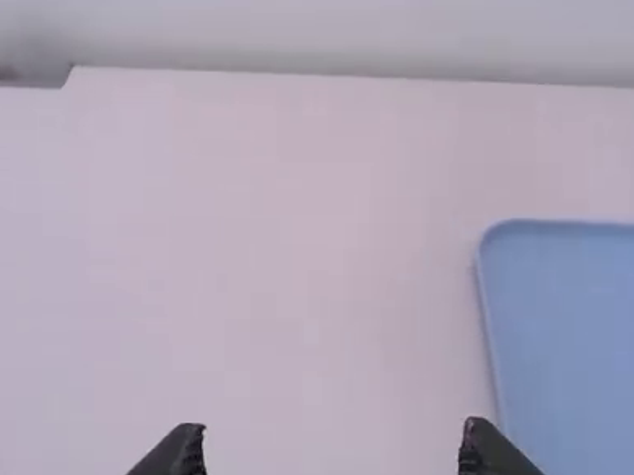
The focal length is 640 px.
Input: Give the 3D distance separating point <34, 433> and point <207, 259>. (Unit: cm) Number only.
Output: 13.8
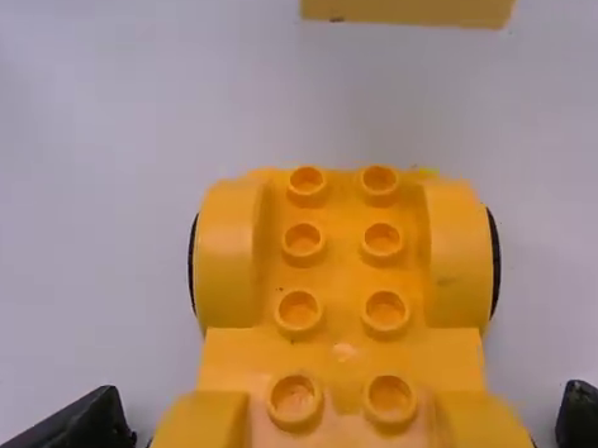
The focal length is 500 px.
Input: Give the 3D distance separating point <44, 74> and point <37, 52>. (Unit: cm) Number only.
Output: 1.6
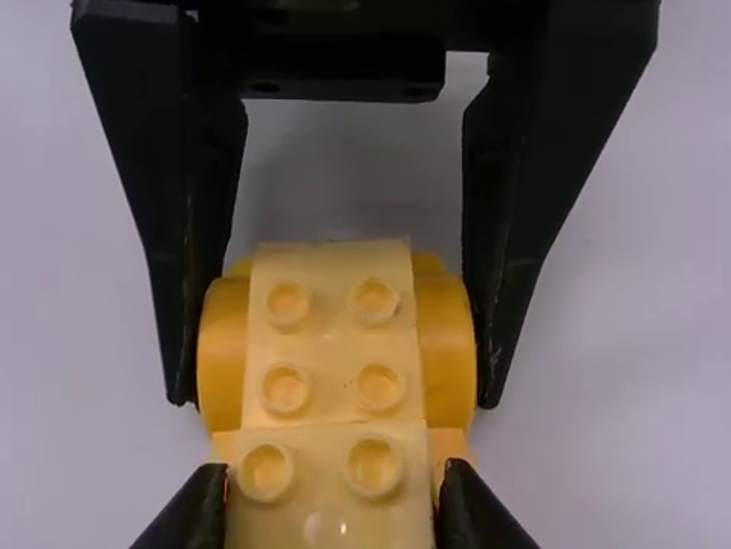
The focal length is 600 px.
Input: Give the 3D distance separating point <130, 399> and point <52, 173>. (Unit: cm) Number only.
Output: 8.0
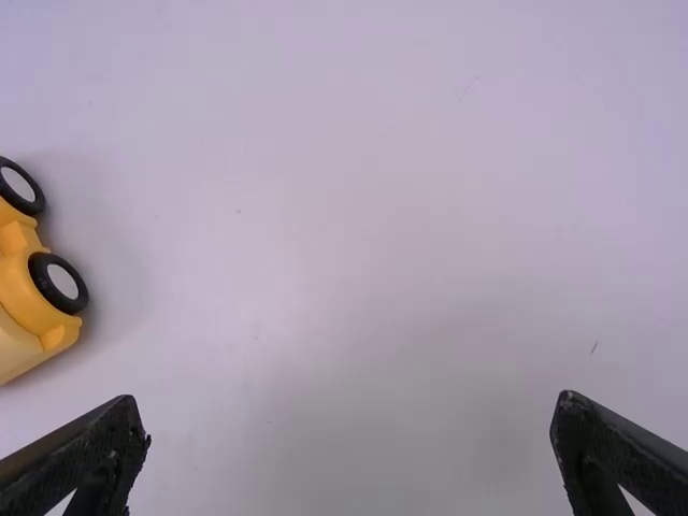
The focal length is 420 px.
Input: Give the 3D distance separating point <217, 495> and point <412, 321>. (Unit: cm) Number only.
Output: 10.3
